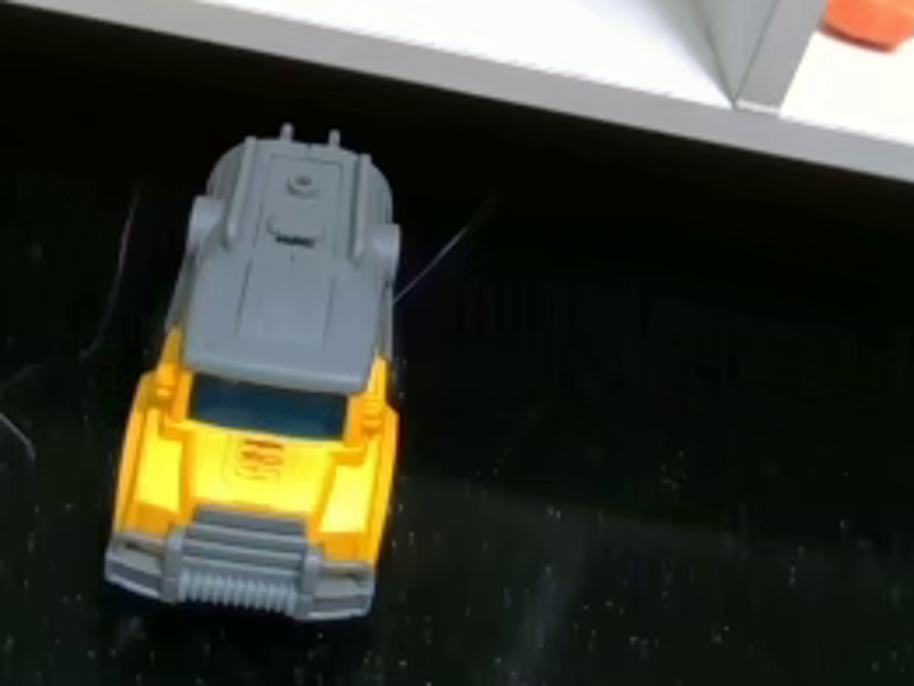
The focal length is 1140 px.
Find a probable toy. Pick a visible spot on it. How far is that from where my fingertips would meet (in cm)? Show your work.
Where the fingertips would meet: pixel (412, 605), depth: about 9.6 cm
Probable toy: pixel (260, 442), depth: about 23.5 cm
Ahead = object depth - fingertip depth = 23.5 - 9.6 = 13.9 cm
Right of the fingertips: about -3.1 cm
Down from the fingertips: about 1.8 cm
Distance = sqrt(ahead^2 + right^2 + down^2) = sqrt(13.9^2 + (-3.1)^2 + 1.8^2) = 14.4 cm
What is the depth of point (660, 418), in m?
0.340
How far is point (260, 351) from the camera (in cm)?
22.9
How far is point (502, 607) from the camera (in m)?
0.274
